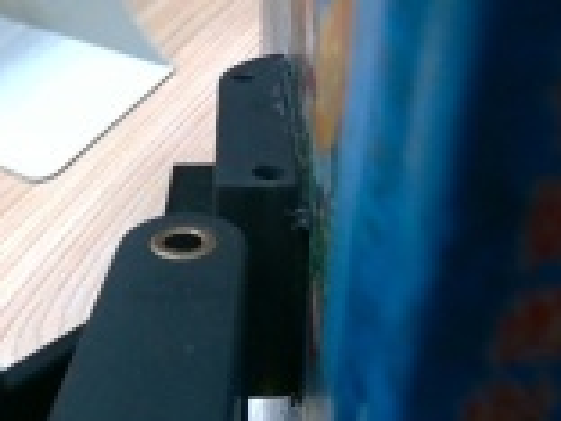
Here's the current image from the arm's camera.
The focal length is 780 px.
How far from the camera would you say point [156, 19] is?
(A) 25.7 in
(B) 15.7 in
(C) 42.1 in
(B)

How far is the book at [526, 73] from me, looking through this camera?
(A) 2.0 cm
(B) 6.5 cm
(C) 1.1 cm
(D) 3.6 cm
(D)

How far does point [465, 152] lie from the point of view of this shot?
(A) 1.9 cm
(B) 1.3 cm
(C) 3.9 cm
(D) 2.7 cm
(C)

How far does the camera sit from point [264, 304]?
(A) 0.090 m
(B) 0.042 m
(A)

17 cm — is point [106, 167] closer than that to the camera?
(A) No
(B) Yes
(A)

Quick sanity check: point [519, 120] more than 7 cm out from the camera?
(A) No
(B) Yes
(A)

